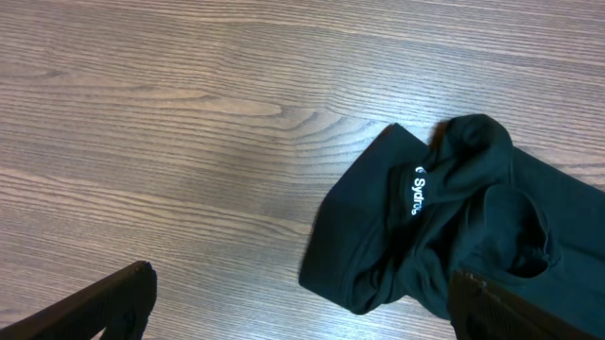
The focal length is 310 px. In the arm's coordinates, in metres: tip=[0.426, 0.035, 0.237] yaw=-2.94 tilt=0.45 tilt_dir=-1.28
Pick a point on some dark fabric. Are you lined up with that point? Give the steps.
Dark fabric: pixel (463, 206)
Going straight down, the gripper lands at: (311, 199)
Error right in the image ≈ 0.144 m
Error up in the image ≈ 0.000 m
Image right, in the arm's axes = (cos(yaw), sin(yaw)) = (cos(-2.94), sin(-2.94)) = (-0.980, -0.200)
Image up, in the arm's axes = (-sin(yaw), cos(yaw)) = (0.200, -0.980)
Move = error right · image right + error up · image up = 0.144 · (-0.980, -0.200) + 0.000 · (0.200, -0.980) = (-0.141, -0.029) m
Goal = tip + move = (0.426, 0.035) + (-0.141, -0.029) = (0.285, 0.006) m
Distance to move = √((-0.141)² + (-0.029)²) = 0.144 m
Lined up (within 0.02 m)? 0.144 ≥ 0.02, so no
